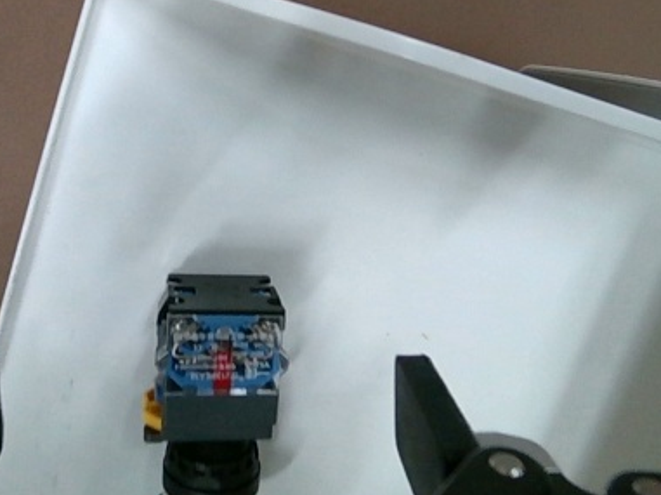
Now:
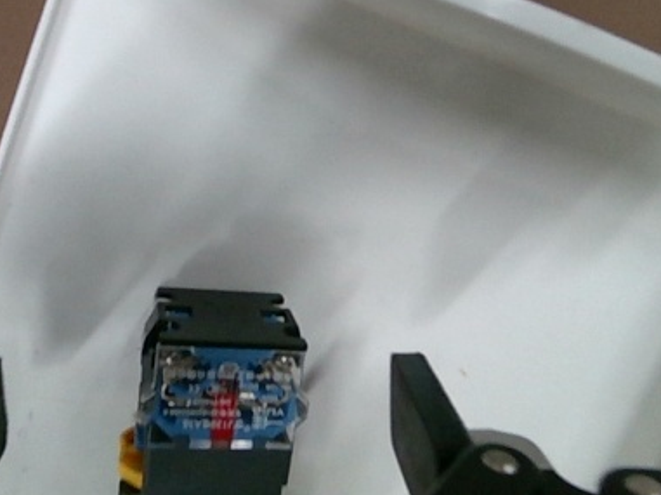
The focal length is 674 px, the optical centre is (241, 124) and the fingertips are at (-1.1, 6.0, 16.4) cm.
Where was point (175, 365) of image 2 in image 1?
[182, 330]
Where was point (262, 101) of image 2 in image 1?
[247, 120]
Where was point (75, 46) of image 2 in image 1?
[94, 84]
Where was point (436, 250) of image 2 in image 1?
[398, 236]
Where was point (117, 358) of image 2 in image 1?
[139, 329]
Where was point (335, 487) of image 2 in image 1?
[317, 425]
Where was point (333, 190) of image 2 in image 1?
[310, 190]
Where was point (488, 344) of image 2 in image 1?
[448, 314]
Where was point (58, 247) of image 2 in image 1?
[86, 245]
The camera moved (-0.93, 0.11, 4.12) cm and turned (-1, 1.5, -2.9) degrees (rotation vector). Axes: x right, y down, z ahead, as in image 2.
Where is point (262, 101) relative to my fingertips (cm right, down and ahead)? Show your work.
In image 1: (247, 120)
Lens distortion: small
Corrected for the turn = (247, 120) rotated by (1, -1.5, 2.9) degrees = (230, 108)
Disparity in x = 230 - 262 = -32 px
Pixels from centre = 230 - 241 = -11 px
Depth = (focal length * move right - pixels from centre * move ahead) / disparity = (674 * (-0.93) - (-11) * 4.12) / (-32) = (-626.82 - (-45.32)) / (-32) = -581.5 / (-32) = 18.2 cm
Right of the camera = (x - centre x) * depth / focal length = (262 - 241) * 18.2 / 674 = 0.6 cm
Down from the camera = (y - centre y) * depth / focal length = (101 - 124) * 18.2 / 674 = -0.6 cm
From the fingertips = (right, down, depth) - fingertips = (0.6, -0.6, 18.2) - (-1.1, 6.0, 16.4) = (1.7, -6.6, 1.8) cm
Would closing now pinch that exact spot? no
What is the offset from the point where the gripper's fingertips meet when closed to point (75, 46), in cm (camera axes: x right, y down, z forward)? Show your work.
In image 1: (94, 84)
Lens distortion: small, but there's too little parallax to triangulate reliably
Estimated depth: about 17.6 cm
Right of the camera = (x - centre x) * depth / focal length = (75 - 241) * 17.6 / 674 = -4.3 cm
Down from the camera = (y - centre y) * depth / focal length = (46 - 124) * 17.6 / 674 = -2.0 cm
From the fingertips = (right, down, depth) - fingertips = (-4.3, -2.0, 17.6) - (-1.1, 6.0, 16.4) = (-3.2, -8.0, 1.2) cm
Would closing now pinch that exact spot? no
